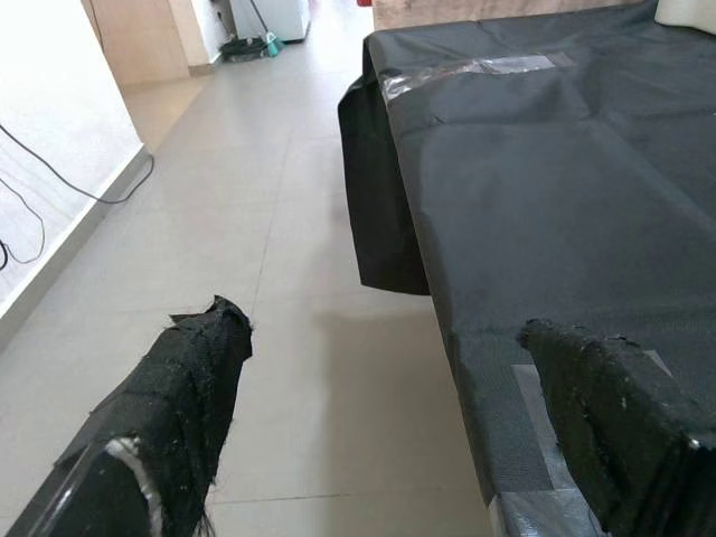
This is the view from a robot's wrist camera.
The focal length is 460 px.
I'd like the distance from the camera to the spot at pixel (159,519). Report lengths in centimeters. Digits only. 6.4
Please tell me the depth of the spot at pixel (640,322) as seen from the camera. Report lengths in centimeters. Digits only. 19.2
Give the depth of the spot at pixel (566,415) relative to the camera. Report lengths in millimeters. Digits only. 86
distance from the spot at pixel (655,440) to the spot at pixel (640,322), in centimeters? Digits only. 15.1
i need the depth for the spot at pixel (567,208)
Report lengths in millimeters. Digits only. 260
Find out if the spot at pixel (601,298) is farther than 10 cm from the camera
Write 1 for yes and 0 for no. 1
